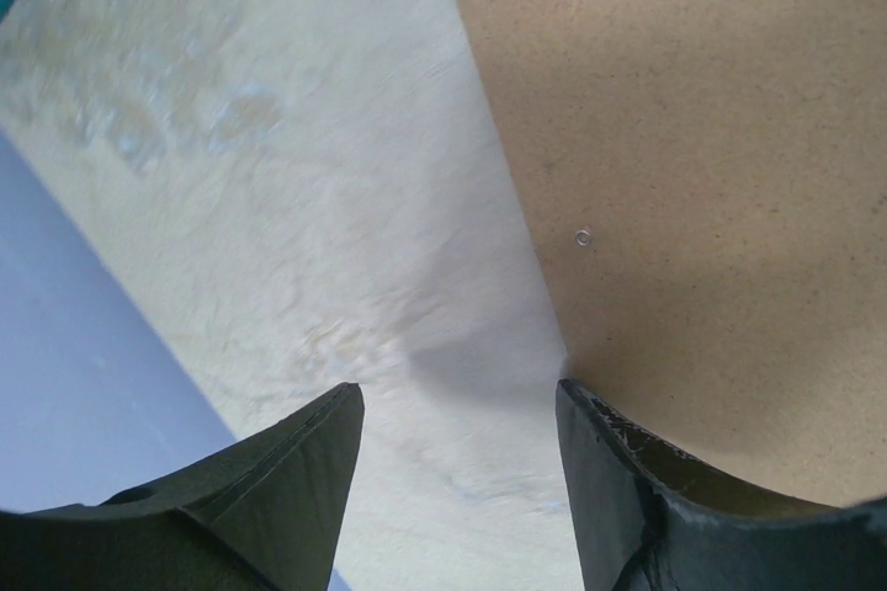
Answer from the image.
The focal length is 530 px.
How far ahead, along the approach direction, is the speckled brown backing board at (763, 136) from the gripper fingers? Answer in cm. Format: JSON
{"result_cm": 0.9}
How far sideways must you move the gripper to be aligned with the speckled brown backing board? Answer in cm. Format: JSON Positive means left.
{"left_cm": -6.0}
